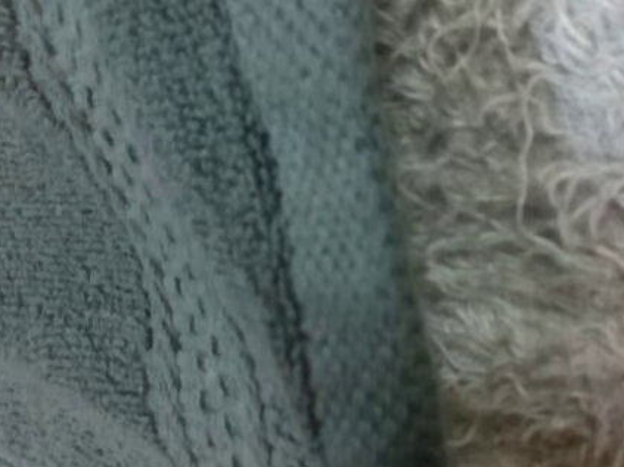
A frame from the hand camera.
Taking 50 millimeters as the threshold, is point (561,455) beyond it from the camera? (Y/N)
Y
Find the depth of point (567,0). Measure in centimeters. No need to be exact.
Approx. 9 centimeters
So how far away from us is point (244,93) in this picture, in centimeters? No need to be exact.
Approx. 12 centimeters
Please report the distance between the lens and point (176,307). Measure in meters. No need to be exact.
Approx. 0.16 meters
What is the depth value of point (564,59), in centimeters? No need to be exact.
Approx. 10 centimeters
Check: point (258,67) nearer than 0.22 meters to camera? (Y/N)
Y
